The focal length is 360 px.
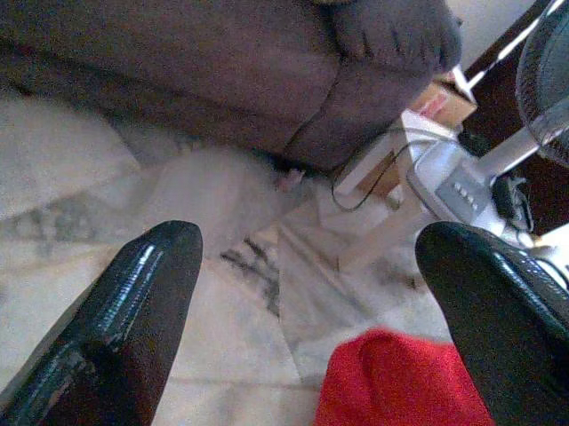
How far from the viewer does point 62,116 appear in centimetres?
86.8

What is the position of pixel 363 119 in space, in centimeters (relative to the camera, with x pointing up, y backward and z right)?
(23.5, -91.1, 19.1)

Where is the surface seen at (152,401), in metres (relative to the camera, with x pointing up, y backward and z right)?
(-0.039, -0.071, -0.028)

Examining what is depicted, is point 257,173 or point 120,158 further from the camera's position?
point 257,173

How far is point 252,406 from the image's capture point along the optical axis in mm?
732

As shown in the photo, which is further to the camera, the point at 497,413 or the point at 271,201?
the point at 271,201

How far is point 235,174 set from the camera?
1.02m

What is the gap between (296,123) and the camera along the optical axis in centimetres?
91.0

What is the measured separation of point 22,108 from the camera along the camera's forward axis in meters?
0.84

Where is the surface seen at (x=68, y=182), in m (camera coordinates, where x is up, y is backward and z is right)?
(0.064, -0.799, -0.497)

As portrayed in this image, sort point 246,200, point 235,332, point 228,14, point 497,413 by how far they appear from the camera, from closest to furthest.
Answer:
point 497,413 < point 228,14 < point 235,332 < point 246,200

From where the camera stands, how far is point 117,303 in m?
0.06

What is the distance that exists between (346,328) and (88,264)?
63.0cm

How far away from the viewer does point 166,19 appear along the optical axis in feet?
2.08

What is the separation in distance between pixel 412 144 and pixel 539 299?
2.832ft

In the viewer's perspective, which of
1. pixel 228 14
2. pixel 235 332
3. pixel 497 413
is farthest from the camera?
pixel 235 332

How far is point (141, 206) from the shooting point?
844mm

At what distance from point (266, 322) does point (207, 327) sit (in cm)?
14.2

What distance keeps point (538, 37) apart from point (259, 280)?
71.9 centimetres

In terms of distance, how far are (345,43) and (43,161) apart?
717 millimetres

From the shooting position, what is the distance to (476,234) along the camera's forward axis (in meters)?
0.08

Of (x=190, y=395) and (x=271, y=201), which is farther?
(x=271, y=201)

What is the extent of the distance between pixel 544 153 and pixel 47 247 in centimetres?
95.4
